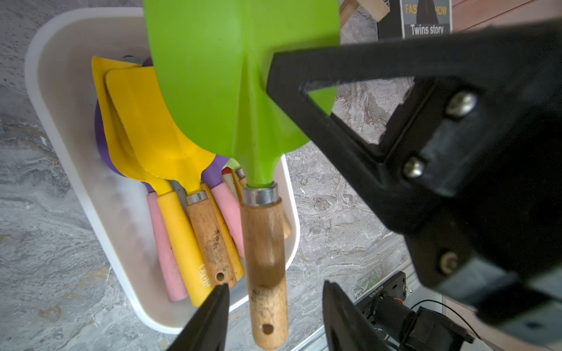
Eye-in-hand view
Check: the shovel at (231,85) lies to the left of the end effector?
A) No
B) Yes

B)

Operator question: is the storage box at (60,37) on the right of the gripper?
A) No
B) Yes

A)

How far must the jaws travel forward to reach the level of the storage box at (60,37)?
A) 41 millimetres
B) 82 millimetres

B)

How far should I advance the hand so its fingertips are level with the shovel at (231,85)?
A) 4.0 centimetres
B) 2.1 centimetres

B)

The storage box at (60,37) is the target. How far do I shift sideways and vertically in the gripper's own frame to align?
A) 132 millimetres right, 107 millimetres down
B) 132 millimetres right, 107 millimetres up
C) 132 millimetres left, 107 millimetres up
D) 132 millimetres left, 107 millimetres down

C)

